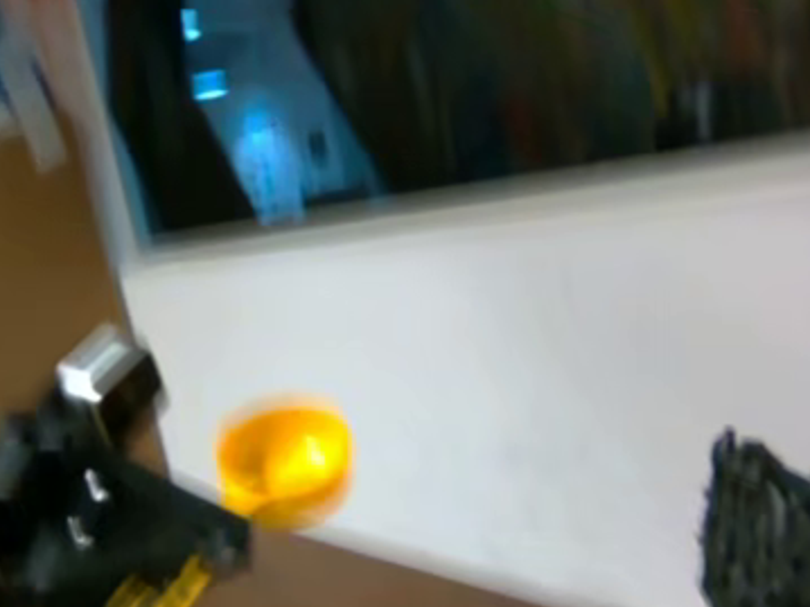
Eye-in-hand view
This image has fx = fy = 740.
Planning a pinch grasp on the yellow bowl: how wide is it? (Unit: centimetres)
Best guess: 6.1 cm.
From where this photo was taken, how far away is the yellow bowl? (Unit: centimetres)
It's 35.6 cm away.
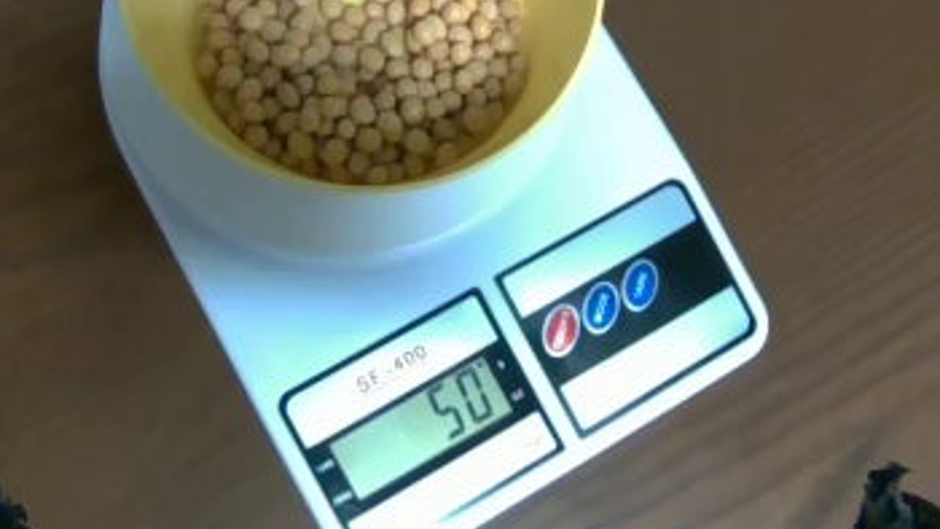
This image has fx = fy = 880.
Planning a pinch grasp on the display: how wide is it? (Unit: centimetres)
Best guess: 2.0 cm.
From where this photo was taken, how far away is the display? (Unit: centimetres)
It's 25.5 cm away.
